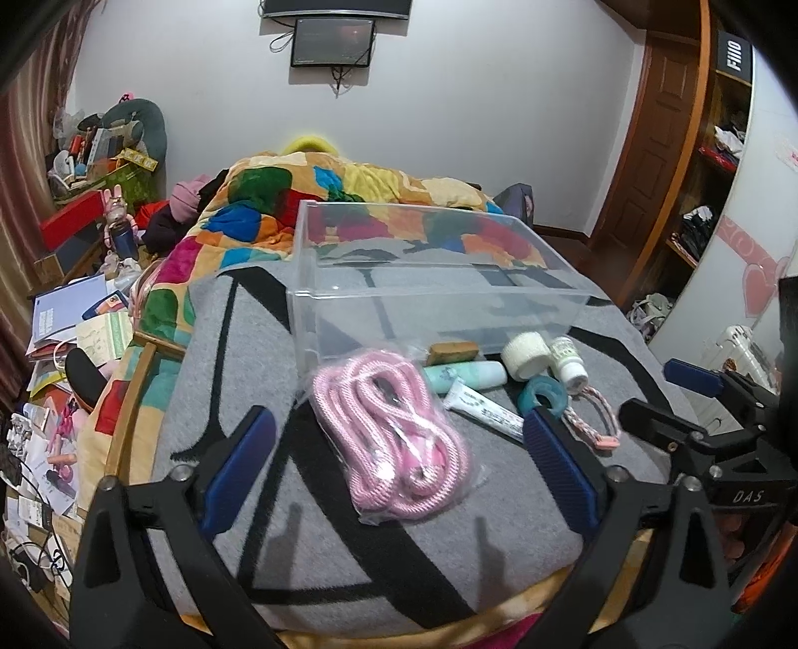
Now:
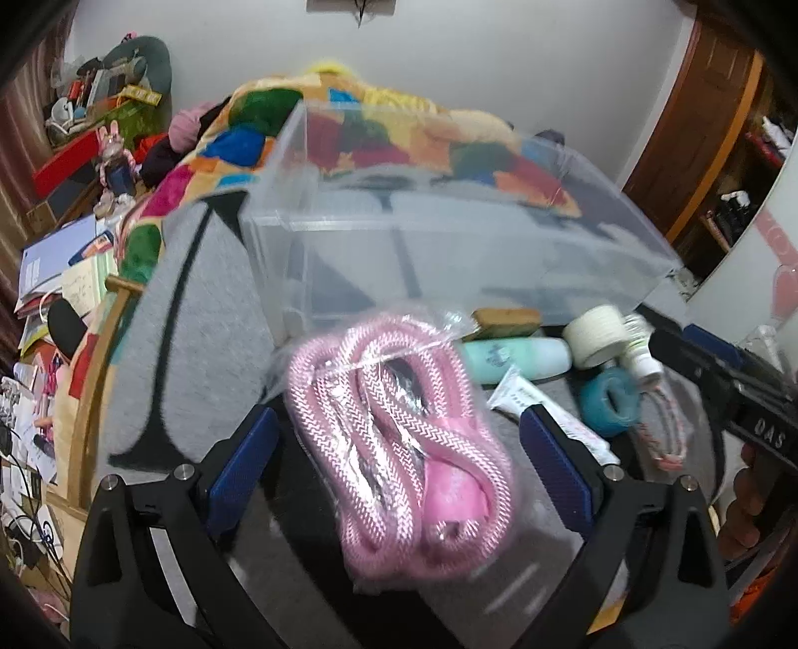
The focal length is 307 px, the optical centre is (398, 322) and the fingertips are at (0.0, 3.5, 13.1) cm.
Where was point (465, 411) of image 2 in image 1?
[425, 406]
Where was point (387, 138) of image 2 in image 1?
[368, 214]
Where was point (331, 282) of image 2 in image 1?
[332, 333]
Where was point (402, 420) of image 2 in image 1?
[385, 410]
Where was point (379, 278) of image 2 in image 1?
[364, 328]
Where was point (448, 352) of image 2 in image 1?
[412, 370]
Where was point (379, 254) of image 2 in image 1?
[364, 313]
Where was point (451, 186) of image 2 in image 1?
[421, 254]
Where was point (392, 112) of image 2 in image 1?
[370, 186]
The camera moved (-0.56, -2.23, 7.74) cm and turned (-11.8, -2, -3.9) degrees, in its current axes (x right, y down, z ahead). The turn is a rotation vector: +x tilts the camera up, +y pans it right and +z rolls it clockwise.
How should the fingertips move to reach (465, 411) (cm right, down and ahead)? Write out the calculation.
In image 1: (425, 406)
Lens distortion: small
With the camera's turn undone = (425, 406) rotated by (11.8, 2, 3.9) degrees = (431, 343)
Shift in y = 343 - 411 = -68 px
Pixels from centre = 343 - 322 = 21 px
Depth = (focal length * move down - pixels from centre * move ahead) / shift = (307 * (-2.23) - 21 * 7.74) / (-68) = (-684.61 - 162.54) / (-68) = -847.15 / (-68) = 12.5 cm
Right of the camera ≈ 2.8 cm
Down from the camera ≈ 3.8 cm
Offset = (right, down, depth) - fingertips = (2.8, 3.8, 12.5) - (0.0, 3.5, 13.1) = (2.8, 0.3, -0.6) cm
Between the fingers? maybe
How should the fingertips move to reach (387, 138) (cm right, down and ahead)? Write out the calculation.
In image 1: (368, 214)
Lens distortion: too large to triangulate
Estimated depth ≈ 21.0 cm
Right of the camera ≈ -0.9 cm
Down from the camera ≈ -14.4 cm
Offset = (right, down, depth) - fingertips = (-0.9, -14.4, 21.0) - (0.0, 3.5, 13.1) = (-0.9, -17.9, 7.9) cm
Between the fingers? no
